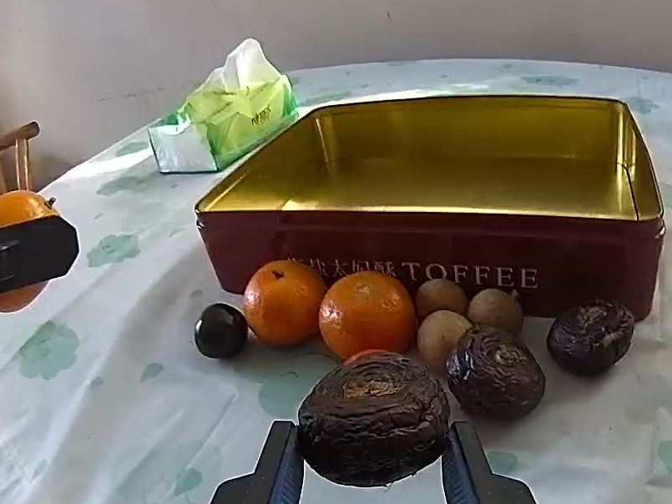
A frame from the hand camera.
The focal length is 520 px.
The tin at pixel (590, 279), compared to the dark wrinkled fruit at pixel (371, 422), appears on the right side in the image.
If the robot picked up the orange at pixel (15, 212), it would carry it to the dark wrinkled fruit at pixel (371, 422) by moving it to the right in the frame.
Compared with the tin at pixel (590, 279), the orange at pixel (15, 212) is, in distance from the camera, closer.
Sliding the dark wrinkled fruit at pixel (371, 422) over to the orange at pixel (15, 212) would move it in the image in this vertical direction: up.
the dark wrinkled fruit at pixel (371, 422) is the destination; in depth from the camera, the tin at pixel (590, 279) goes closer
